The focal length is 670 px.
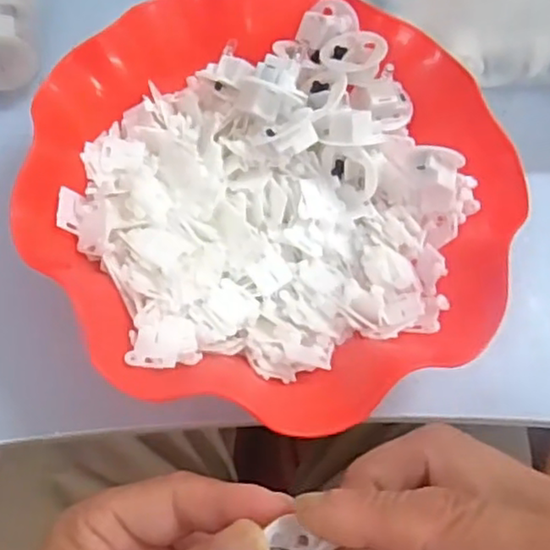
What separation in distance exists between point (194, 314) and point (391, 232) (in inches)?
4.10

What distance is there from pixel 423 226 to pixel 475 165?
0.039 meters

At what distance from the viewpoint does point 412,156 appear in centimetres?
32.1

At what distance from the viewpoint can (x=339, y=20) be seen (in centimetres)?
34.1

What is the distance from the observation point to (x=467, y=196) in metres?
0.327

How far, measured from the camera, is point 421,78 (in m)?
0.344

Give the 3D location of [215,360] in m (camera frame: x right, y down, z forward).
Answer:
(-0.026, 0.037, 0.291)

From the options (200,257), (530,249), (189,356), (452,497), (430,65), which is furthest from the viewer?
(530,249)

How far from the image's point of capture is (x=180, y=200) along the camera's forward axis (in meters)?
0.311

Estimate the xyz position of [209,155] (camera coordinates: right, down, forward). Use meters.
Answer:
(-0.032, -0.059, 0.323)

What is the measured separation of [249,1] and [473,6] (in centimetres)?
15.2

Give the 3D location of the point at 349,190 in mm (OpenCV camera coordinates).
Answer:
(37, -42, 334)

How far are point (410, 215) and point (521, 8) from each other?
0.551ft

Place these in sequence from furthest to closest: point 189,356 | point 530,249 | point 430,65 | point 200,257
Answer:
point 530,249, point 430,65, point 200,257, point 189,356

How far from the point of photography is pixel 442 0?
0.423 meters

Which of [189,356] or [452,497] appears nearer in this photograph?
[452,497]

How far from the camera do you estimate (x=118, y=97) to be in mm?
342

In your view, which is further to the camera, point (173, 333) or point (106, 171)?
point (106, 171)

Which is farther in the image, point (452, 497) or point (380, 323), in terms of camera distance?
point (380, 323)

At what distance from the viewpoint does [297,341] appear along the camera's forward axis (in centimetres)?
30.0

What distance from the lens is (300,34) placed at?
1.135 ft

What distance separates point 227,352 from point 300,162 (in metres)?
0.105

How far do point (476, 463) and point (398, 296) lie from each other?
11.9cm
